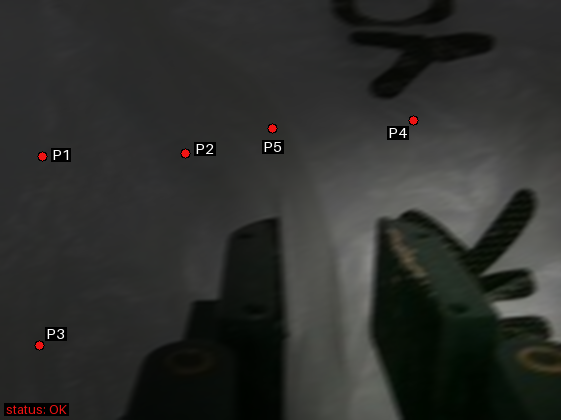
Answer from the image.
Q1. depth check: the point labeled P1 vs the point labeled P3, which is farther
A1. My answer is the point labeled P1.

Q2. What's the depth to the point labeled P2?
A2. Depth: 15.1 centimetres.

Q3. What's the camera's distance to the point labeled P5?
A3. I'd estimate 15.3 centimetres.

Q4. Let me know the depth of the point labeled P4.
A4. 15.4 centimetres, roughly.

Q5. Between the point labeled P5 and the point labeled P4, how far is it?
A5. I get 3.6 centimetres.

